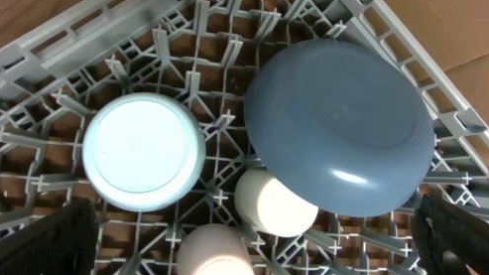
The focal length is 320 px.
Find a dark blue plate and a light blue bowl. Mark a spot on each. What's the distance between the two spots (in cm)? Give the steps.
Dark blue plate: at (339, 129), depth: about 27.9 cm
Light blue bowl: at (145, 150), depth: about 28.1 cm
Offset across the image: about 17.0 cm
Depth offset = 28.1 - 27.9 = 0.2 cm
Distance = sqrt(offset across the image^2 + depth offset^2) = sqrt(17.0^2 + 0.2^2) = 17.0 cm
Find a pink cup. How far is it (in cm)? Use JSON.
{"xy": [215, 262], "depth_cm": 26.0}
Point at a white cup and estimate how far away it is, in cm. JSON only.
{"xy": [275, 203], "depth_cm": 28.4}
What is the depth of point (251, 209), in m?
0.298
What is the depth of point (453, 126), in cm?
38.2
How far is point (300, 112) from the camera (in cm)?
28.2
